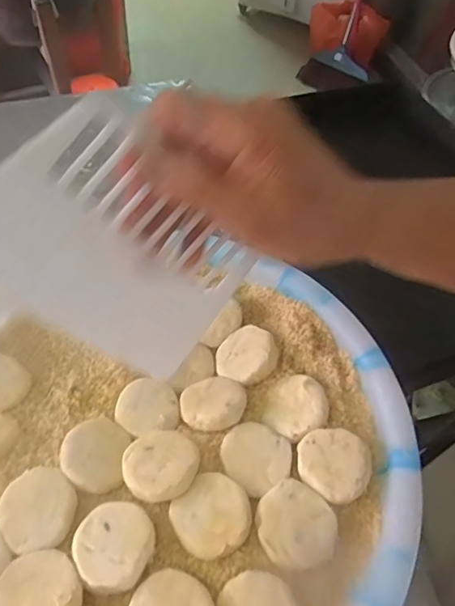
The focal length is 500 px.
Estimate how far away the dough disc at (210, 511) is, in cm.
37.3
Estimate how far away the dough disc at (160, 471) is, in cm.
39.6
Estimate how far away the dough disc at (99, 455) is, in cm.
40.7
